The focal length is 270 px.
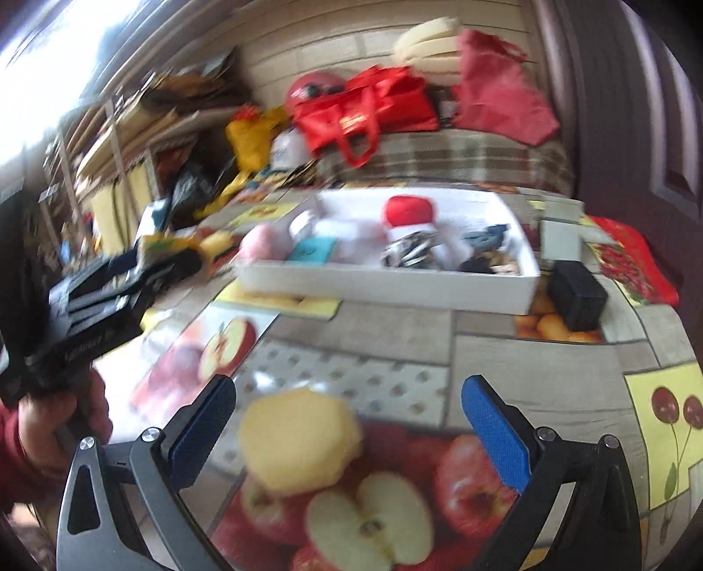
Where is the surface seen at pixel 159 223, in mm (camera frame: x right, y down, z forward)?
(-295, -99, 334)

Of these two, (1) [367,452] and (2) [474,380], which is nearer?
(2) [474,380]

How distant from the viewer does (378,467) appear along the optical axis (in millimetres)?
125

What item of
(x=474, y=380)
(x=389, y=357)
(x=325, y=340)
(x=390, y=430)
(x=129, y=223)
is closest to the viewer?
(x=474, y=380)

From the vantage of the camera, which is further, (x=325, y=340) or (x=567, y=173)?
(x=567, y=173)

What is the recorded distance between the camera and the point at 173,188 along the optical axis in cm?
95.0

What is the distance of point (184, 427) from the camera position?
0.212ft

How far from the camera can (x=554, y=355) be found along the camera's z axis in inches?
6.36

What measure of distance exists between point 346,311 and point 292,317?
50mm

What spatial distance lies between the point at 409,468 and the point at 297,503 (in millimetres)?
65

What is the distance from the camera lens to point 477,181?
0.61 m

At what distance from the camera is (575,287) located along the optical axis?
0.17 meters

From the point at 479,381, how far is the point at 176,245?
0.18 meters

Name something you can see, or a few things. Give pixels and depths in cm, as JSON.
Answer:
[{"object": "black box", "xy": [576, 299], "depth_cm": 16.6}, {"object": "yellow sponge", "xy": [301, 440], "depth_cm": 11.4}]

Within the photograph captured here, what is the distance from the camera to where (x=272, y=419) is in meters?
0.12

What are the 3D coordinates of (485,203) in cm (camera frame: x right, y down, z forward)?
(20.6, -12.9, 37.1)

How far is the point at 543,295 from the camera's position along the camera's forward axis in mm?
222

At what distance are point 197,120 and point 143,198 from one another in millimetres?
453
